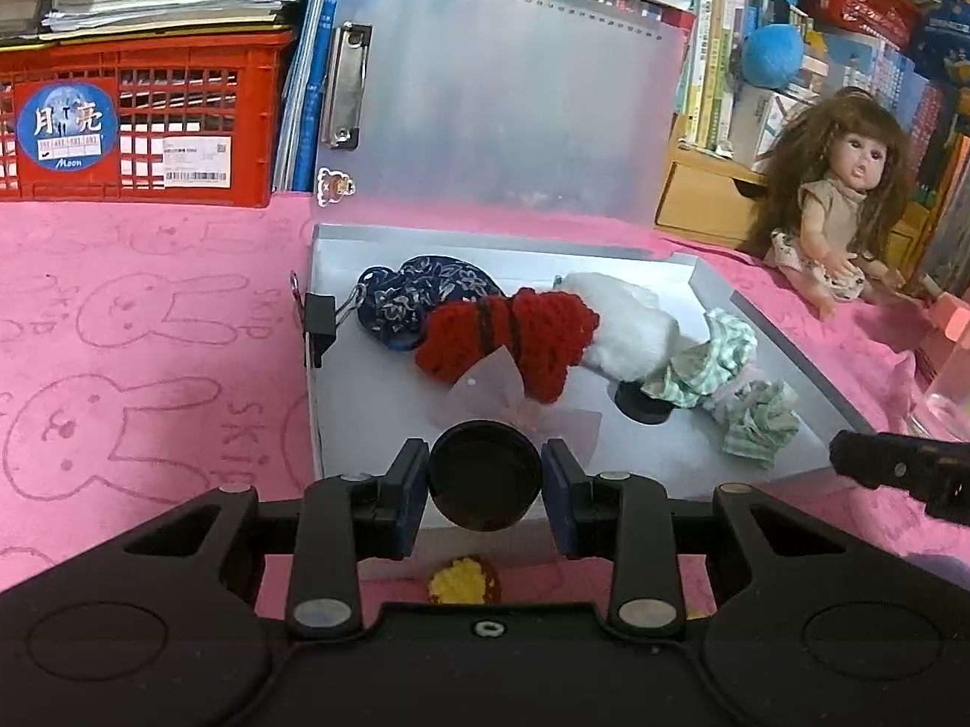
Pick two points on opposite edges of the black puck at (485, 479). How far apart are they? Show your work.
Actual size ≈ 3.1 cm
Opposite edges: (485, 420), (485, 531)
Size in pixels = 531 - 420 = 111 px
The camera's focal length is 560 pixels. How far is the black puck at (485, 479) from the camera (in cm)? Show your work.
Depth = focal length * actual size / size in pixels = 560 * 3.1 / 111 = 15.6 cm
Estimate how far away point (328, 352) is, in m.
0.27
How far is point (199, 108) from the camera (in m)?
0.37
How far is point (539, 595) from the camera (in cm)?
18.8
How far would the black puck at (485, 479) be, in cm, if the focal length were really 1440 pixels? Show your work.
Depth = focal length * actual size / size in pixels = 1440 * 3.1 / 111 = 40.2 cm
